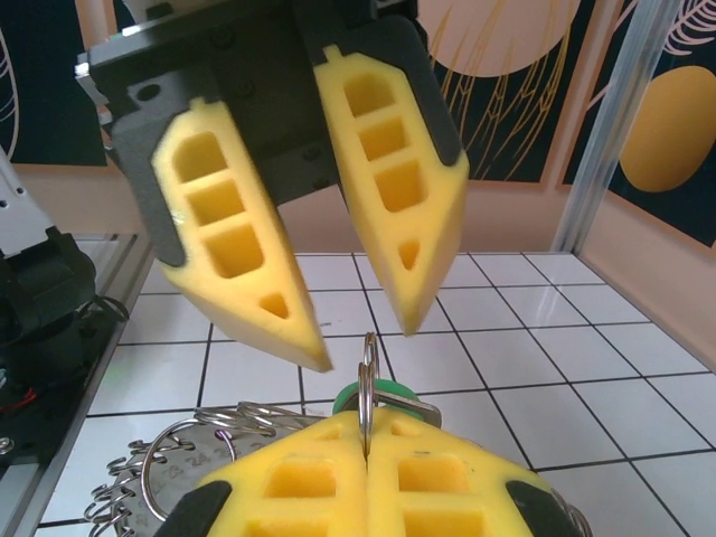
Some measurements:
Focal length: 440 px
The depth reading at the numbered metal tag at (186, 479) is 33.8 cm.
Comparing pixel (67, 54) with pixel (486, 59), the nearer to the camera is pixel (67, 54).
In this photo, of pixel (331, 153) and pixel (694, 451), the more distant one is pixel (694, 451).
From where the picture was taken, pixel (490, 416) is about 44.6 cm away.
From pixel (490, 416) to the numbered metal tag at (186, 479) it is 28.8 cm.
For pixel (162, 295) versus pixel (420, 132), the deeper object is pixel (162, 295).
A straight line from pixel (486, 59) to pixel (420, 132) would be 65.1 cm long.
